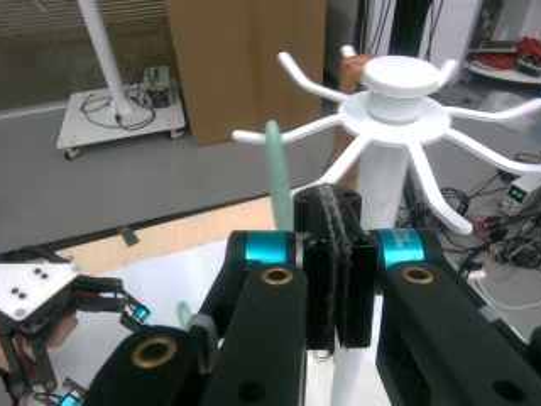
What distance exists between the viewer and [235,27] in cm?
165.4

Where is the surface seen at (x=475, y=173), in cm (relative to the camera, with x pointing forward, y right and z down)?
(174.1, 100.1, -14.4)

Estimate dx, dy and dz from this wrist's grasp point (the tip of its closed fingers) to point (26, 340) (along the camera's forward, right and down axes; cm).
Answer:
(23.4, -23.8, 12.1)

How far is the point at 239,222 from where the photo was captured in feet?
2.288

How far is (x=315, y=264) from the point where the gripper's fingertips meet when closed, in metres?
0.032

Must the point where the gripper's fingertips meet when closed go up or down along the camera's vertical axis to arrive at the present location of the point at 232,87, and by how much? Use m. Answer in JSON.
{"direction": "up", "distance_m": 0.581}

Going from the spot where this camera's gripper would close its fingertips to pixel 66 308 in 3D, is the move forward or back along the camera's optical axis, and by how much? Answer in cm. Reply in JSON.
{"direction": "forward", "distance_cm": 25.8}

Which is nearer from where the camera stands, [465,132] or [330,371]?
[330,371]

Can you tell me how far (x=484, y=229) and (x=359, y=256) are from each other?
5.247 ft

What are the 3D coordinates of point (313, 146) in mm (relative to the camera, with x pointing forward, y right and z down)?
(1972, 234, -304)

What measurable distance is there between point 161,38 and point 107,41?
1.390 feet

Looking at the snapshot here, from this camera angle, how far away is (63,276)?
1.093ft

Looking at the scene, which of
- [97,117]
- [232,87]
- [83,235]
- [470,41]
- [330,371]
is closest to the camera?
[330,371]

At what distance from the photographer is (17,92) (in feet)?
7.693

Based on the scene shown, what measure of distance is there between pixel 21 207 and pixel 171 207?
2.326 feet

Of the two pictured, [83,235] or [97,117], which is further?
[97,117]

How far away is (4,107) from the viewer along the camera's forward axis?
7.798ft

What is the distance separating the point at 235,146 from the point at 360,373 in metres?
1.649

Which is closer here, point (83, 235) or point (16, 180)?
point (83, 235)

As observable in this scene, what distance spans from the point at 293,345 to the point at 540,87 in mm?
2861

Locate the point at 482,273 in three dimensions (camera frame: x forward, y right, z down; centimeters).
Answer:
(129.1, 76.7, 25.4)

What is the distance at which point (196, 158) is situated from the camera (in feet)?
6.331

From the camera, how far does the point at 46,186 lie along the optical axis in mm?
1824

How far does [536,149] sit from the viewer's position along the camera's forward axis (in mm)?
1852

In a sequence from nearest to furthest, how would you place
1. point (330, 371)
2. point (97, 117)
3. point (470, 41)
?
point (330, 371) → point (97, 117) → point (470, 41)

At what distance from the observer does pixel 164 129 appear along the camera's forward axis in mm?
2014

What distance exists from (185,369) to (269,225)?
2.070 feet
